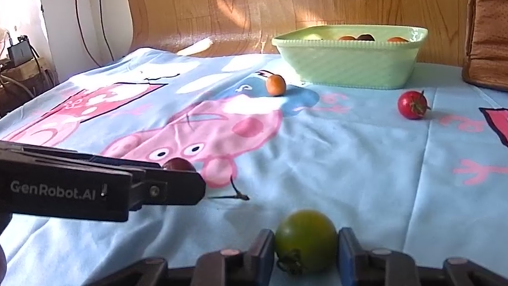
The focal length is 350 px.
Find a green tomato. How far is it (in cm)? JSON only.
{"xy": [305, 236], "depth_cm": 13.8}
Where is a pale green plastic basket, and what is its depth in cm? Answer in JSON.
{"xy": [321, 58], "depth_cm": 36.7}
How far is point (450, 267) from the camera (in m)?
0.084
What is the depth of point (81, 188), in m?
0.115
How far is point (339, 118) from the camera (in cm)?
30.3
